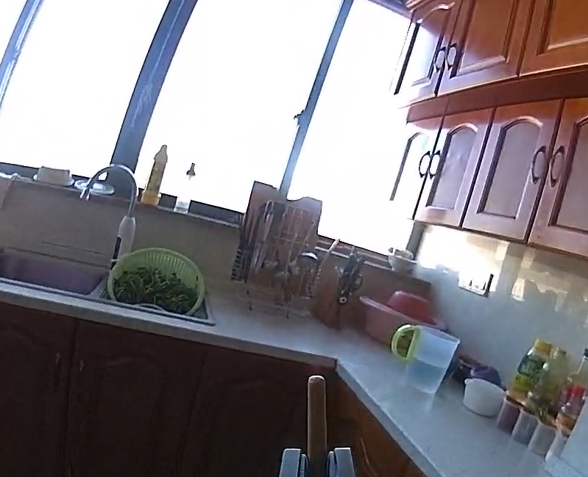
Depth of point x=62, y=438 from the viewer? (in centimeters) 98 centimeters.
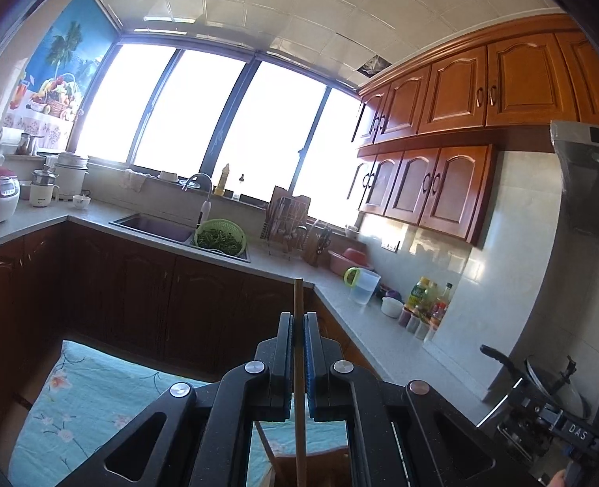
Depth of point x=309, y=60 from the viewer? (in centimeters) 155 centimeters.
